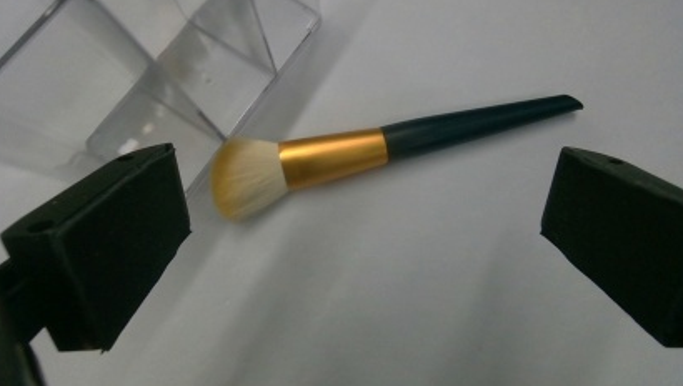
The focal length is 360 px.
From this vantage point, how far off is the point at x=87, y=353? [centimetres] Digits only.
15.5
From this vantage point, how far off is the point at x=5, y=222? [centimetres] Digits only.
16.8
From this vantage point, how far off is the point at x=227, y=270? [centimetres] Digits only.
16.3
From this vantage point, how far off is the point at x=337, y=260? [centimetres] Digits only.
16.3
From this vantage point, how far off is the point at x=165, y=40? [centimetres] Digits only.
18.5
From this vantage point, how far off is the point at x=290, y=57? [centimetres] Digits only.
18.5
